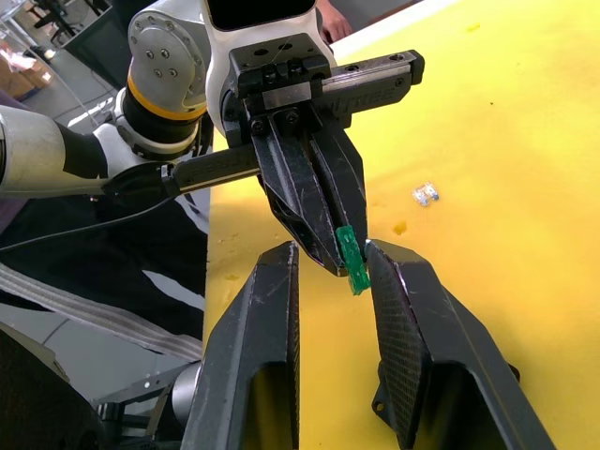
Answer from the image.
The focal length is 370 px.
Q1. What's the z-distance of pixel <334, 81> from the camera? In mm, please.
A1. 139

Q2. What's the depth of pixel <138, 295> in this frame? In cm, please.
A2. 84.7

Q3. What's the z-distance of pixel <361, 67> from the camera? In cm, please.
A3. 14.4

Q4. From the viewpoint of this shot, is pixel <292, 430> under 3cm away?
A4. no

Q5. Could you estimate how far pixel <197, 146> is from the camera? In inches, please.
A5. 12.8

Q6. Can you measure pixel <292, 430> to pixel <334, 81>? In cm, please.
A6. 11.9

